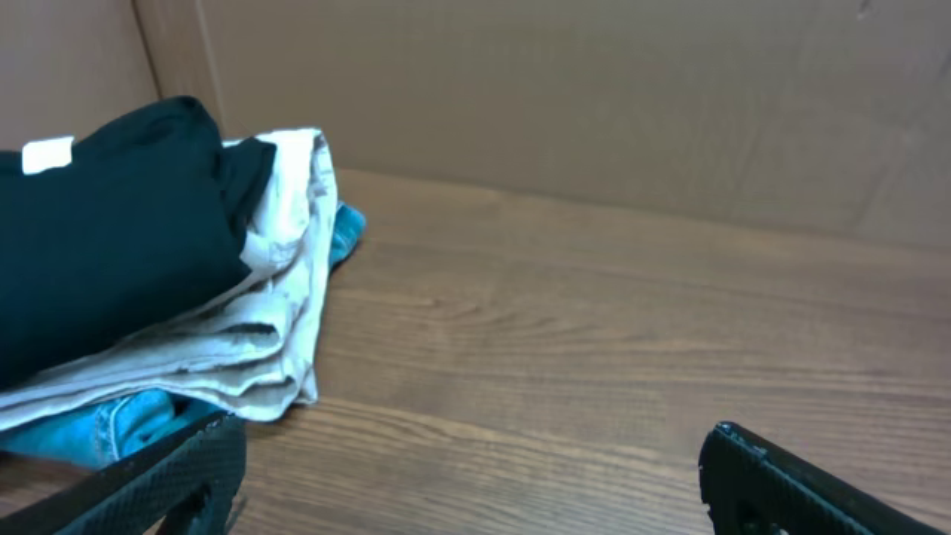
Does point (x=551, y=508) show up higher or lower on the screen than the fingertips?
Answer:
Lower.
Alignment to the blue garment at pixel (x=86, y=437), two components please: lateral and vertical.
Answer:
Left: 18.6 cm, down: 10.1 cm.
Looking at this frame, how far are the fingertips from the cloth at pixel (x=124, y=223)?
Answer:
Approximately 22.2 cm.
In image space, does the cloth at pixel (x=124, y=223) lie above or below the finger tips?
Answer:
Above.
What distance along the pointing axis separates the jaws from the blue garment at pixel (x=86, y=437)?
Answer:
Approximately 9.8 cm.
